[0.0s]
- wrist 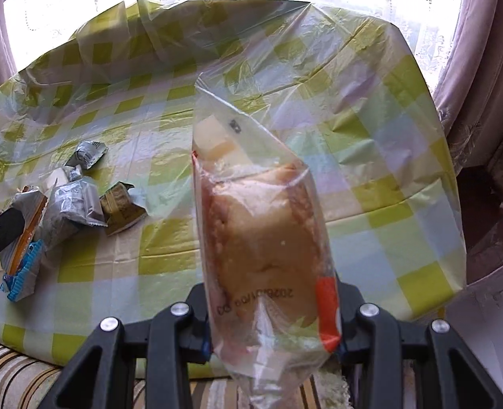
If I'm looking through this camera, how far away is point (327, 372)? about 155 mm
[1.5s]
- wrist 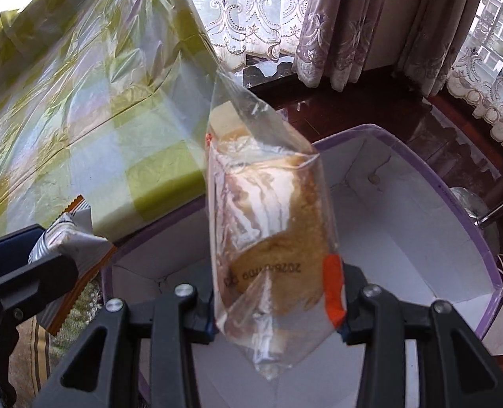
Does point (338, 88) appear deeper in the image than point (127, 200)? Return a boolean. true
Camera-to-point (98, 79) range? about 238 mm
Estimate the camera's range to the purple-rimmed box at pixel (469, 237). about 172 mm
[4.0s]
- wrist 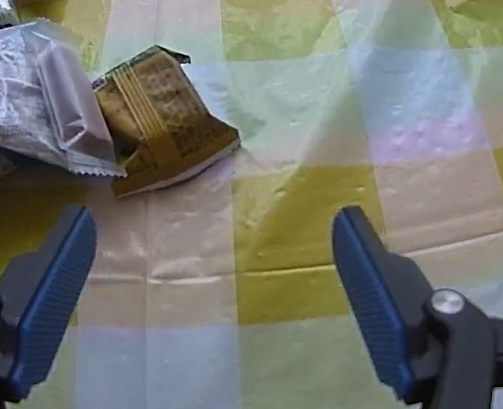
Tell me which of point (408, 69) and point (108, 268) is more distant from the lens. point (408, 69)
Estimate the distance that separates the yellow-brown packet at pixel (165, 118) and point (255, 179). about 40 mm
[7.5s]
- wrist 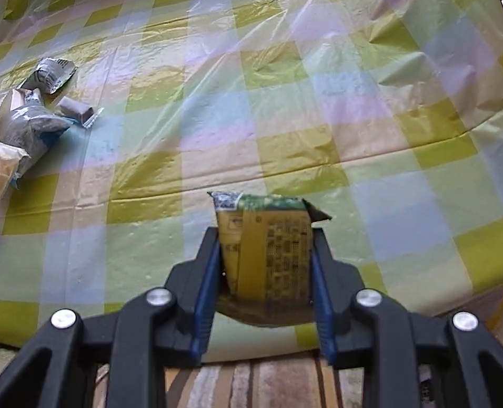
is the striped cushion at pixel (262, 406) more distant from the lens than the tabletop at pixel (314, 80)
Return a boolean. false
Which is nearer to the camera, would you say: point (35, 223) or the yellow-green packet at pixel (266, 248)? the yellow-green packet at pixel (266, 248)
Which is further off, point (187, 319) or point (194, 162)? point (194, 162)
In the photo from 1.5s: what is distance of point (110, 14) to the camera about 273 mm
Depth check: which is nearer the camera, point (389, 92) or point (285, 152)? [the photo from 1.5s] point (285, 152)
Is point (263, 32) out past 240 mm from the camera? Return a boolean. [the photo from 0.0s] true
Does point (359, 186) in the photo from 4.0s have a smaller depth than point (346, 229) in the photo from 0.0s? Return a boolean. true
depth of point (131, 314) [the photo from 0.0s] about 179 mm
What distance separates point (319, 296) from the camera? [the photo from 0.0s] about 74 mm
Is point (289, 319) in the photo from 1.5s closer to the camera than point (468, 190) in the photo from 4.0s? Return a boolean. true
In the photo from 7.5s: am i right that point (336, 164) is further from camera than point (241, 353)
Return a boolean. true
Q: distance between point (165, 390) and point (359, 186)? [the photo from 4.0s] about 100 mm
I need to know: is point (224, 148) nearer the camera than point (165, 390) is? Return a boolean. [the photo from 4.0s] false
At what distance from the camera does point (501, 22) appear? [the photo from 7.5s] about 170 mm
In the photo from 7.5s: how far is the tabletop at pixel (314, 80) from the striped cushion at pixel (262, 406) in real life about 245 mm
